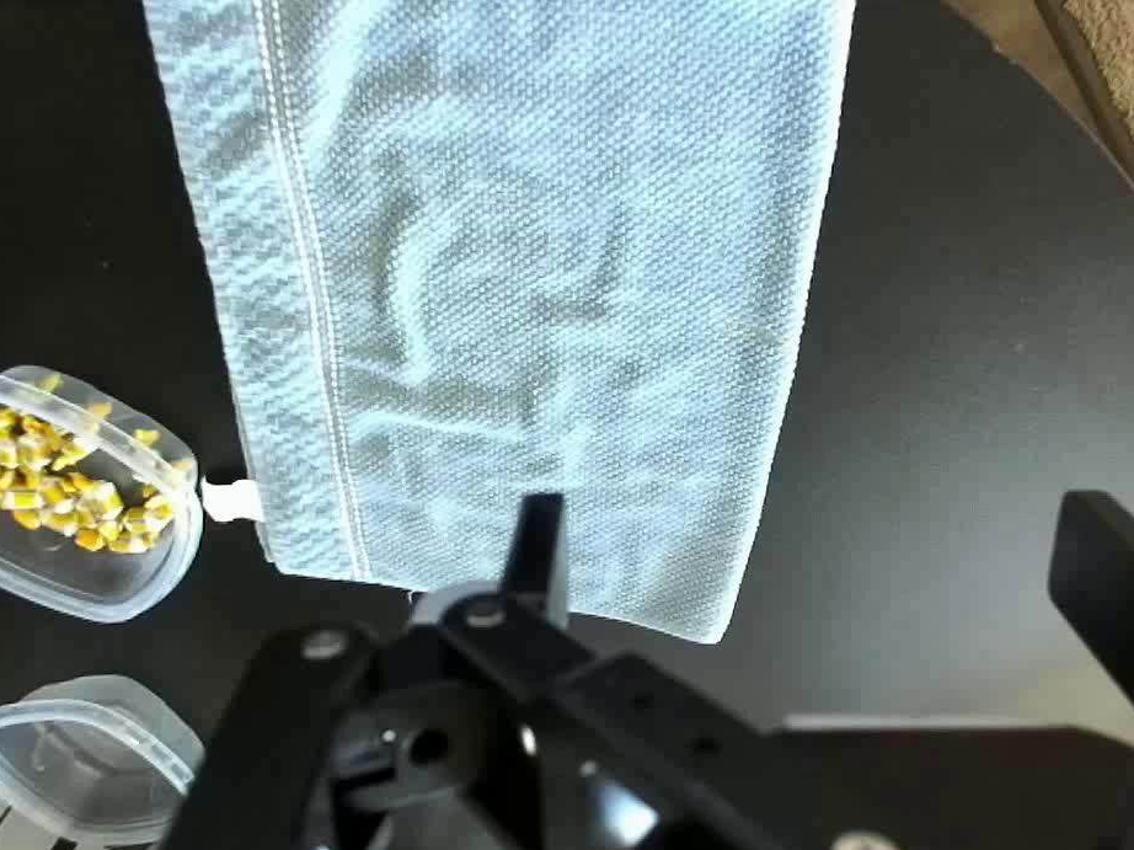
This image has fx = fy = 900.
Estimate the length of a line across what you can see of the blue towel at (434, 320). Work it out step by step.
Actual span ≈ 33.4 cm
Opposite edges: (219, 320), (801, 320)
Apparent span = 801 - 219 = 582 px
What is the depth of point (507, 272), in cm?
49.7
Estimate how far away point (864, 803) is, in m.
0.075
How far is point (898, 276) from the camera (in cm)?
48.5
